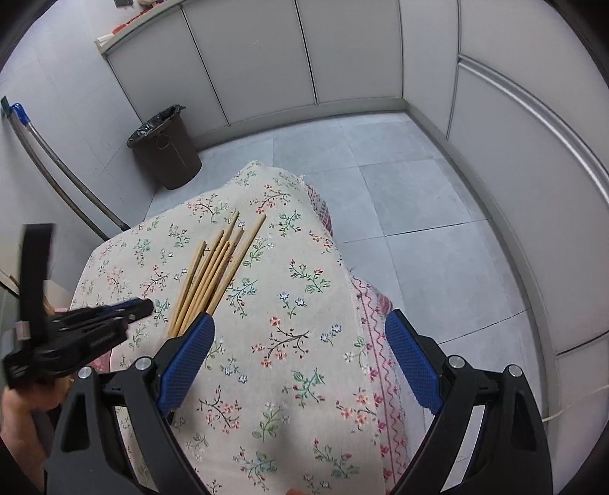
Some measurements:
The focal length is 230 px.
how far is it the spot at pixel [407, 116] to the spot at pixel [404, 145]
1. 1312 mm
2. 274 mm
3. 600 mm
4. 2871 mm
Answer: 2
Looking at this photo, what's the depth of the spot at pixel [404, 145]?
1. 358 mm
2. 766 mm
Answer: 2
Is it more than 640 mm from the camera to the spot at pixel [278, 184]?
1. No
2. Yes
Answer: 1
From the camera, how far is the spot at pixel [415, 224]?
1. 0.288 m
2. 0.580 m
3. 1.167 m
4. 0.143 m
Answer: 2
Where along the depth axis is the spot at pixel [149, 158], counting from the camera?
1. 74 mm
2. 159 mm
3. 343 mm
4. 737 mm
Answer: 4
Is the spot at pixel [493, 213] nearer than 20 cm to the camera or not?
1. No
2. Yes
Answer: 1
